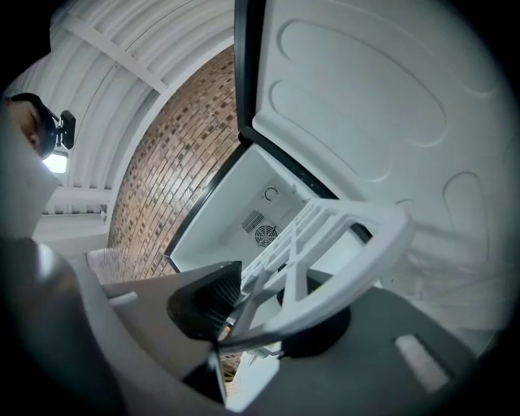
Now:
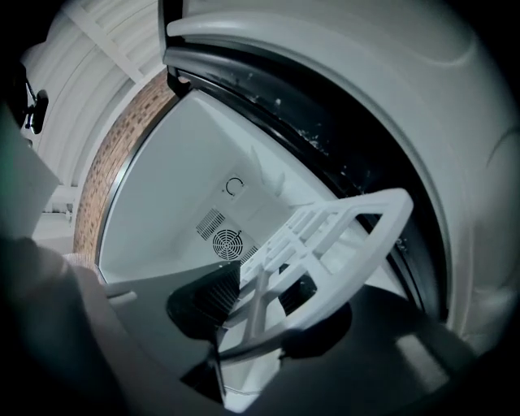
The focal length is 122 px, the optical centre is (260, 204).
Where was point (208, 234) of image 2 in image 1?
[251, 229]
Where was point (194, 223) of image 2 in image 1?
[239, 221]
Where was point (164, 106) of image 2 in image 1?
[234, 151]
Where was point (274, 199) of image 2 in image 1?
[300, 203]
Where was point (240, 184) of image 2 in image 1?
[275, 192]
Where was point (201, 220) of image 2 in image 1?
[246, 219]
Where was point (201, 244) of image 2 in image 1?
[245, 237]
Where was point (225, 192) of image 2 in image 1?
[264, 198]
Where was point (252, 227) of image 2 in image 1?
[283, 224]
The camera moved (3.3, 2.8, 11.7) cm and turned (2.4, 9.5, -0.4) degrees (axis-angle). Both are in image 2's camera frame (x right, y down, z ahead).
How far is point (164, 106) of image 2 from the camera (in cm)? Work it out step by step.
Match in image 1: (234, 151)
Lens distortion: too large to triangulate
Estimated depth ≈ 10.7 cm
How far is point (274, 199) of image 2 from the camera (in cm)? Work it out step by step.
Match in image 1: (300, 203)
Lens distortion: small
With the camera's turn undone = (300, 203) rotated by (-2.4, -9.5, 0.4) degrees = (279, 208)
Parallax in y = 208 − 199 = 9 px, too small to triangulate
Estimated depth ≈ 29.8 cm
